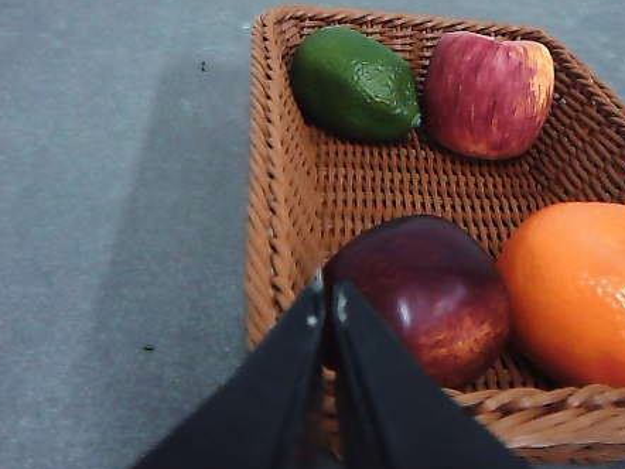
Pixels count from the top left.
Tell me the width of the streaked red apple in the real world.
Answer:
6.8 centimeters
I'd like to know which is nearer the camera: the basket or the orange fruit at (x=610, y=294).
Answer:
the orange fruit
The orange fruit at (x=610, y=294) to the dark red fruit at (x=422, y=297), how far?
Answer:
6.5 centimeters
